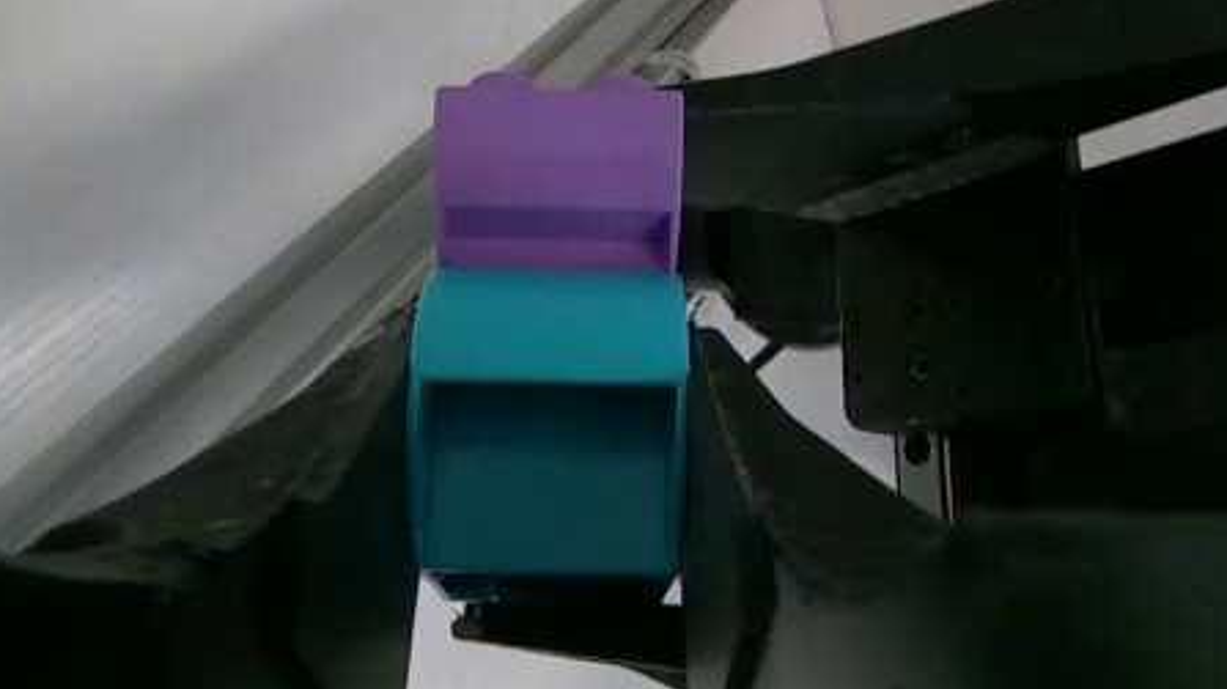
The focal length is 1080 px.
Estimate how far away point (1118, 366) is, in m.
0.156
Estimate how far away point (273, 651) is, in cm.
7.8
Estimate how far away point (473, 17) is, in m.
0.470
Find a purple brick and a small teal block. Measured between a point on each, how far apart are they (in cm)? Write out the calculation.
Purple brick: at (553, 177), depth ≈ 13.5 cm
Small teal block: at (547, 377), depth ≈ 12.4 cm
Offset across the image ≈ 2.3 cm
Depth offset = 13.5 − 12.4 = 1.1 cm
Distance = √(offset across the image² + depth offset²) = √(2.3² + 1.1²) = 2.5 cm
